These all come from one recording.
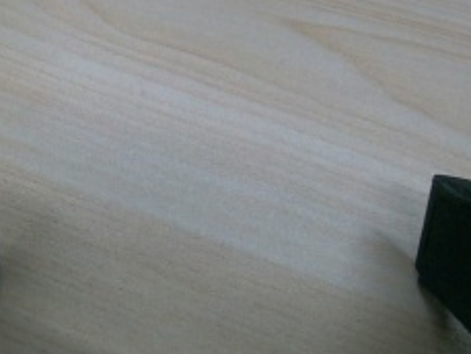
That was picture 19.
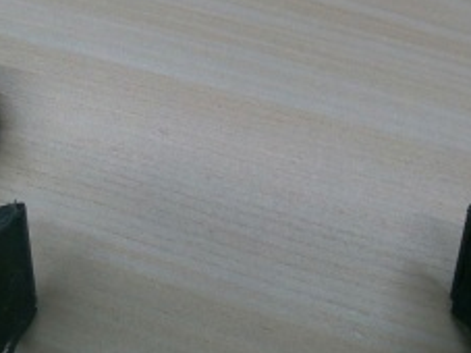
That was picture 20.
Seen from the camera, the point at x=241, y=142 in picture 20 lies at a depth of 120 millimeters.
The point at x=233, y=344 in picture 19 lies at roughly 94 millimeters from the camera.
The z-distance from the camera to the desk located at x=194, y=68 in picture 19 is 123 millimeters.
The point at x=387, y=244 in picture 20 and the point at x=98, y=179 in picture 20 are 72 millimeters apart.
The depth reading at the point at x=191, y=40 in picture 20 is 137 millimeters.
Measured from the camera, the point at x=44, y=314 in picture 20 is 94 millimeters away.
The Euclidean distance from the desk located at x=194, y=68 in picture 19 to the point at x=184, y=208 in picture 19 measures 42 millimeters.
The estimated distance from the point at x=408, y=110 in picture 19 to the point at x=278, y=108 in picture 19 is 35 millimeters.
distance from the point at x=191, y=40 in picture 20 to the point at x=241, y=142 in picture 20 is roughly 39 millimeters
